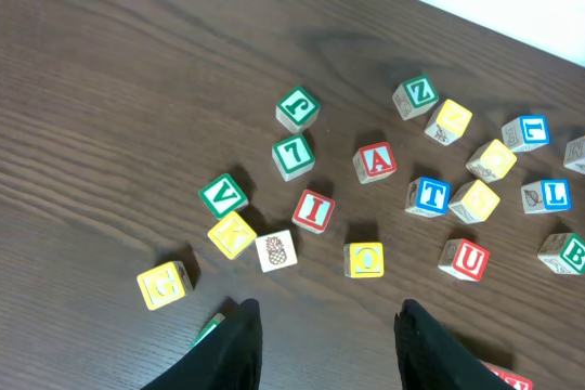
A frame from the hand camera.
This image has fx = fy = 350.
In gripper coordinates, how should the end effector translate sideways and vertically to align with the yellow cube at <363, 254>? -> Right: 3.3 cm and down: 11.0 cm.
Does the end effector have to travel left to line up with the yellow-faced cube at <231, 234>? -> Yes.
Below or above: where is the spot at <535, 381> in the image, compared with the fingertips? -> Below.
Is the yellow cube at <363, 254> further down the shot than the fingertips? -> No.
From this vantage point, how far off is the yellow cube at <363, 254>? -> Around 30.9 cm.
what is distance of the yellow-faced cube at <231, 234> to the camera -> Around 29.5 cm.
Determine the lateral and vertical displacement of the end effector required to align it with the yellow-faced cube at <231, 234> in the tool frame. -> Left: 7.9 cm and down: 8.7 cm.
